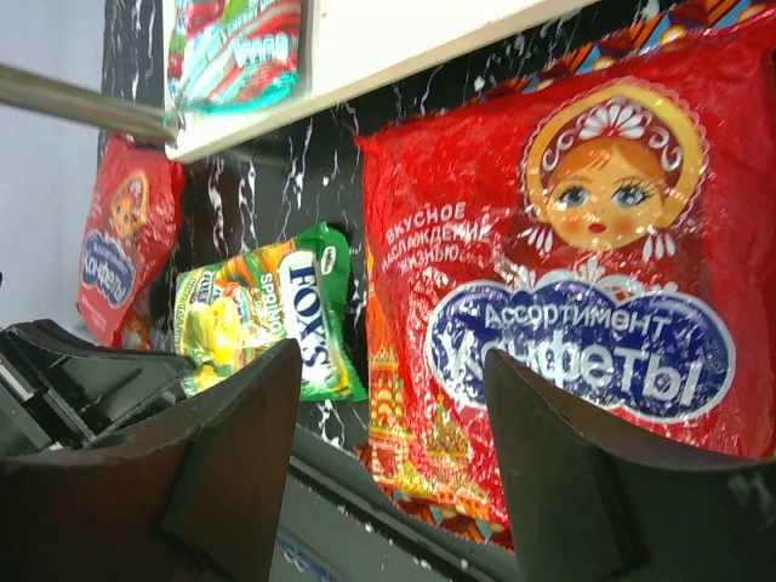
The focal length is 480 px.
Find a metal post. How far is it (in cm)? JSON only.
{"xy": [30, 91], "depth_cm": 29.2}
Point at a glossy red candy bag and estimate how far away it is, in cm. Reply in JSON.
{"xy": [136, 217], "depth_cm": 44.8}
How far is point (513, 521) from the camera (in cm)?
11.3
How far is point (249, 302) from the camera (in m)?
0.354
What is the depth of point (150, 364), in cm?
34.7
